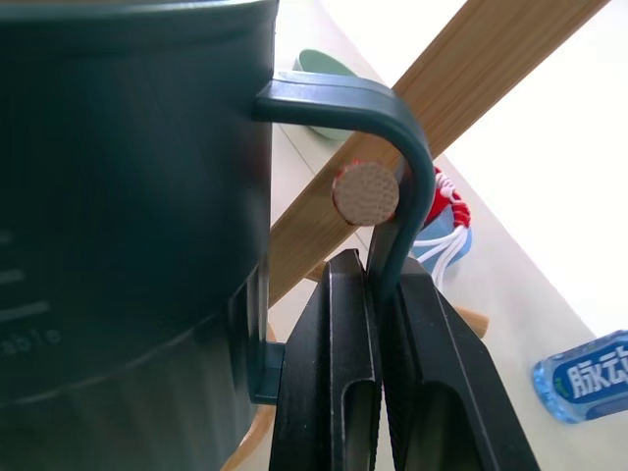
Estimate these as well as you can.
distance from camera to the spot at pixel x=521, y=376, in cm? 39.2cm.
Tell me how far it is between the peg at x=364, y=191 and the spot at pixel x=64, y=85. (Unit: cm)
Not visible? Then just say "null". 4.6cm.
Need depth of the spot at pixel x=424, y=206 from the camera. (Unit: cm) 6.4cm.
